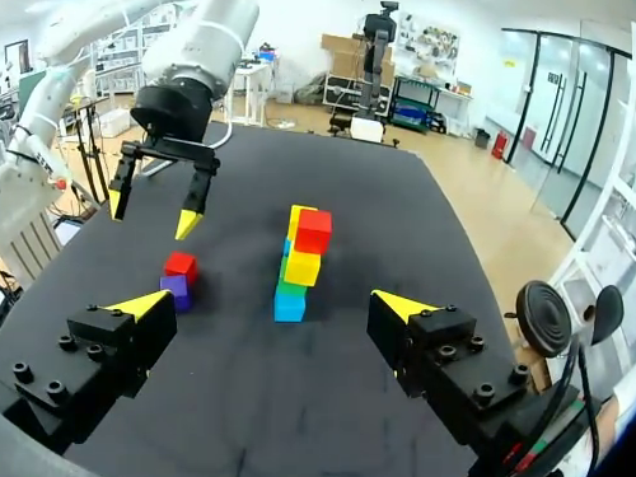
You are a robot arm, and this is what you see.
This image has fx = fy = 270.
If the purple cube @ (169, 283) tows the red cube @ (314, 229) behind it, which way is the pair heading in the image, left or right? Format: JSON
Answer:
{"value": "left"}
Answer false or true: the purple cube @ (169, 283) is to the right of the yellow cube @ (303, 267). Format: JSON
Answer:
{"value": "false"}
